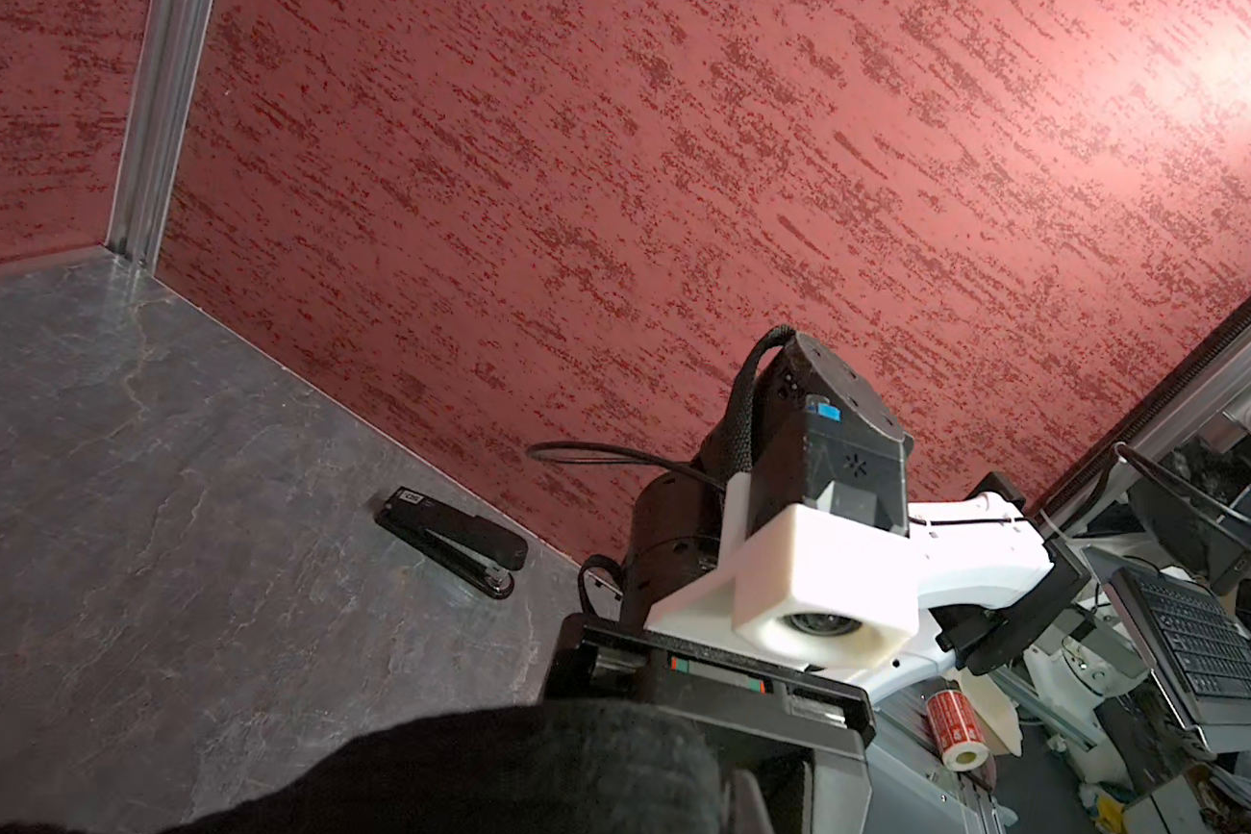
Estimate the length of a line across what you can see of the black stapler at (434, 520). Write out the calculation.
Actual size ≈ 13.8 cm
Edges: (393, 493), (510, 570)
Size in pixels = √((510 − 393)² + (570 − 493)²) = 140 px
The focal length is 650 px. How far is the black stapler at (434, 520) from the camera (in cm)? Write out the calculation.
Distance = focal length × actual size / size in pixels = 650 × 13.8 / 140 = 64.1 cm
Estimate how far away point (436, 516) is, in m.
0.664
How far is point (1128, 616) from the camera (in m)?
0.628
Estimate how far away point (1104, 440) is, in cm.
69.7
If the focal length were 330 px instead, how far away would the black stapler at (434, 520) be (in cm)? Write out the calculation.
Distance = focal length × actual size / size in pixels = 330 × 13.8 / 140 = 32.5 cm
